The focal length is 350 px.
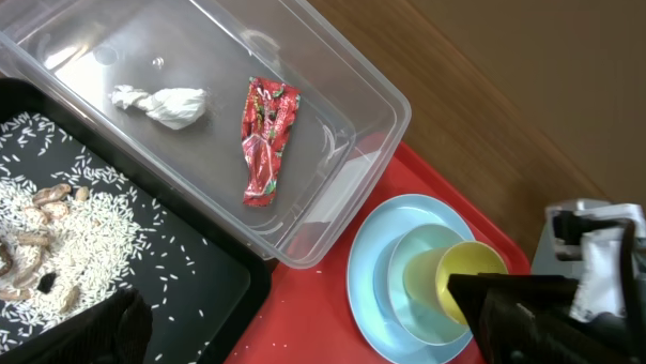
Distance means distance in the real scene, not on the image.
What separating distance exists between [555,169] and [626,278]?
40.0 centimetres

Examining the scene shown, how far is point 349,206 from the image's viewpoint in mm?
278

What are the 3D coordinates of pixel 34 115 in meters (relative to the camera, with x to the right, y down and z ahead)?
(-0.243, -0.056, 0.286)

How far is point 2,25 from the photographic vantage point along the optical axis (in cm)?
29.2

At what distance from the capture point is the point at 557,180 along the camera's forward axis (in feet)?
1.785

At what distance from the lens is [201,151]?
1.097 ft

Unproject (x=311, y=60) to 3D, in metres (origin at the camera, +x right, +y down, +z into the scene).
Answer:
(-0.011, -0.121, 0.347)

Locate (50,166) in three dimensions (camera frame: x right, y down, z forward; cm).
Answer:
(-22.7, -1.3, 28.2)

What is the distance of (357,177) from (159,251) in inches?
7.31

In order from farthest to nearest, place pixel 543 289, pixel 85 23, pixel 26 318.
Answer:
pixel 85 23 → pixel 26 318 → pixel 543 289

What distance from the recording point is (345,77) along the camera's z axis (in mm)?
335

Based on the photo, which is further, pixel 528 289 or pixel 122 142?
pixel 122 142

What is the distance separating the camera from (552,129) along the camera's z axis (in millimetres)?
557

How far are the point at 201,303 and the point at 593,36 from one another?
63.4 centimetres

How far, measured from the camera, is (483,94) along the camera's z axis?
20.45 inches

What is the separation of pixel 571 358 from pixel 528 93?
579 mm

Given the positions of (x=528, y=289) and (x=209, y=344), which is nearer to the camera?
(x=528, y=289)

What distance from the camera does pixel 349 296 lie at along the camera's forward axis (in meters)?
0.355

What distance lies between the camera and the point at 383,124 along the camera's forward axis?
0.337 metres

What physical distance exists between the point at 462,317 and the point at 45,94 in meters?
0.392

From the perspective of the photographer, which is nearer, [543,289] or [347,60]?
[543,289]

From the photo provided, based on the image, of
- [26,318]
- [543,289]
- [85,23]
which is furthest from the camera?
[85,23]

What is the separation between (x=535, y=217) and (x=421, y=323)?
268 mm
